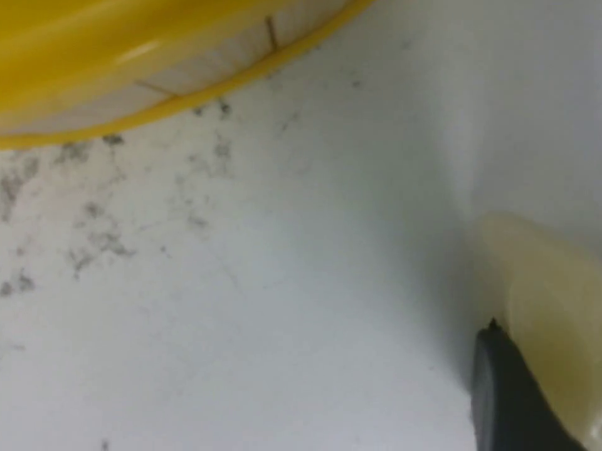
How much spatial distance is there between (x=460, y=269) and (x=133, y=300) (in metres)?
0.069

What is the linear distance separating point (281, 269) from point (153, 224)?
0.090ft

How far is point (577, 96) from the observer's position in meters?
0.117

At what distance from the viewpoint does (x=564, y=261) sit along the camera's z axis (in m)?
0.113

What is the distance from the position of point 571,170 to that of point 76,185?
0.336 feet

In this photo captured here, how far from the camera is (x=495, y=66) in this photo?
0.380 ft

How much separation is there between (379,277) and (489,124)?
4.0 cm

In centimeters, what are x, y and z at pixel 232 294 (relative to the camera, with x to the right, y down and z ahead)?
(-1.4, 1.4, 12.1)

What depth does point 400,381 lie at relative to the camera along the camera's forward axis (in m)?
0.125

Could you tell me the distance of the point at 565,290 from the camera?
11.0 cm

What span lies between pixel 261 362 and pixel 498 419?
0.185 feet

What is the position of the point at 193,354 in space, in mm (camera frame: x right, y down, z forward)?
(-23, 28, 123)

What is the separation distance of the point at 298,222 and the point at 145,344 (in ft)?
0.135

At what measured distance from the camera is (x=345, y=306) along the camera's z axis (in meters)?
0.122

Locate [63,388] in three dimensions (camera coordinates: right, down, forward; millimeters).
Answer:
(-49, 34, 123)

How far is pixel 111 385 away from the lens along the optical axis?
12.3 cm

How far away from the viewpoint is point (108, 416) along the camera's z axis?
0.407 ft

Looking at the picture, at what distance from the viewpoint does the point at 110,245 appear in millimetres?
119
